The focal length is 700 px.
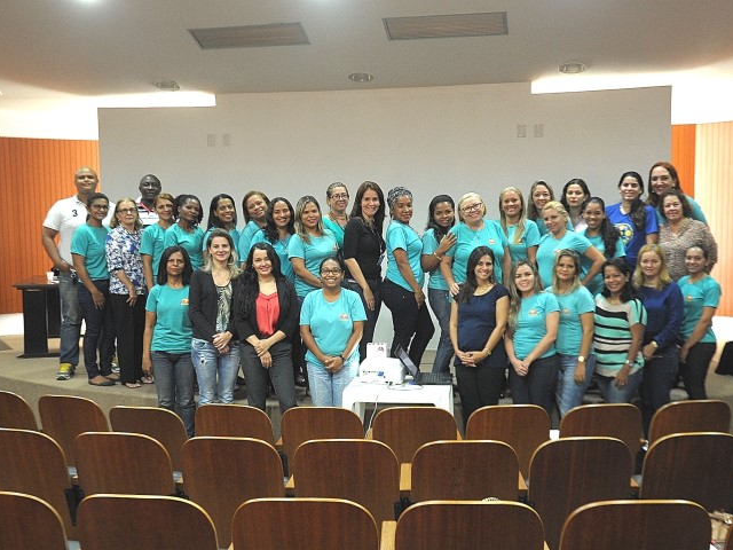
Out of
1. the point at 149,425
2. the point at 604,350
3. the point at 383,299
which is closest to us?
the point at 149,425

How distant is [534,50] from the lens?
610cm

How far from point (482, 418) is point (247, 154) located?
5195mm

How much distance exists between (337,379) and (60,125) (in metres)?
6.79

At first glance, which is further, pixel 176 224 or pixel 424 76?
pixel 424 76

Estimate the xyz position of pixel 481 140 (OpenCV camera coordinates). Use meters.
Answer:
(1.21, -1.41, 7.29)

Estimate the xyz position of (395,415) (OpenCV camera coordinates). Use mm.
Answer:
(137, 659, 3274)

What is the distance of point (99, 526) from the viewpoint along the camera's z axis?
2004mm

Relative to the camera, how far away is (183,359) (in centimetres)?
459

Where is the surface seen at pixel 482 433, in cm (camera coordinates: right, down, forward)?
(54, 73, 321)

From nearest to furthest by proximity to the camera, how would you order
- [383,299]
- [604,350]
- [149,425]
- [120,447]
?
[120,447] → [149,425] → [604,350] → [383,299]

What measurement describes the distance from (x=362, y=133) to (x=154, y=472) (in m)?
5.33

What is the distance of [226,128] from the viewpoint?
7665 mm

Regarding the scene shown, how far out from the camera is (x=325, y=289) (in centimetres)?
444

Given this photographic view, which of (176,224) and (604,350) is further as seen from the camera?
(176,224)

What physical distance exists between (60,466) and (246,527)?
3.93 ft

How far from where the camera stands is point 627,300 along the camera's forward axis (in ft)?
13.8

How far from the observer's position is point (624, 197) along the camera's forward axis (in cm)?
520

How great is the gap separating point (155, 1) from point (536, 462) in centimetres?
417

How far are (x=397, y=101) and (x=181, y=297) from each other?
3.78 metres

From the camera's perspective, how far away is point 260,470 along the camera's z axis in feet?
8.54

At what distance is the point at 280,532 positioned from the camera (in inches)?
76.6

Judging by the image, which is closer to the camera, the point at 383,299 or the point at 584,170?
the point at 383,299
